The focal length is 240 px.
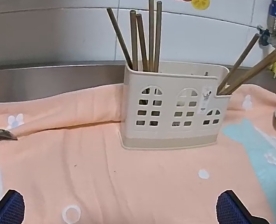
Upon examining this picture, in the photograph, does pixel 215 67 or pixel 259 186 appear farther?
pixel 215 67

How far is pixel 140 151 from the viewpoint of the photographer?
41.3cm

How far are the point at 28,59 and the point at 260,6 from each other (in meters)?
0.552

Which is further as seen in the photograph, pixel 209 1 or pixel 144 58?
pixel 209 1

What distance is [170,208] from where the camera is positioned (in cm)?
30.7

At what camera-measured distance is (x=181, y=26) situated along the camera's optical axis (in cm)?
48.4

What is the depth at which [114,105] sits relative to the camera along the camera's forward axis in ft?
1.533

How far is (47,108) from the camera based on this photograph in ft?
1.438

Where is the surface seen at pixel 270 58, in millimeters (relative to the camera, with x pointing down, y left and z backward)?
(-86, -211, -333)

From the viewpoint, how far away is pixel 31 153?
1.203 ft

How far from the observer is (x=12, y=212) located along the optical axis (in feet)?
0.292

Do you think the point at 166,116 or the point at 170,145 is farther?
the point at 170,145

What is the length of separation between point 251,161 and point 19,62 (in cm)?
49.0

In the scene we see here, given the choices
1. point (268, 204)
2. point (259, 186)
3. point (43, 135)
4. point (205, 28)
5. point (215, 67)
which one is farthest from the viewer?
point (205, 28)

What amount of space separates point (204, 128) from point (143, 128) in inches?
4.63

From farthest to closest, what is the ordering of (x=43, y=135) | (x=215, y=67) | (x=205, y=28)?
(x=205, y=28) → (x=215, y=67) → (x=43, y=135)

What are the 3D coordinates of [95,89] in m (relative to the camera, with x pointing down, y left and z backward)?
(-0.044, 0.082, -0.460)

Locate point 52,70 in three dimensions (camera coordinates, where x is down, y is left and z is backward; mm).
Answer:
(-79, 159, -426)

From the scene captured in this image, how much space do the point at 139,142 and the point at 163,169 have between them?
6.7 centimetres

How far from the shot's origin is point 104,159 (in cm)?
38.4

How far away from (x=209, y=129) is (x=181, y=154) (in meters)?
0.073

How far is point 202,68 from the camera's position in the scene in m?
0.436

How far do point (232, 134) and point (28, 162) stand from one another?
0.418 metres
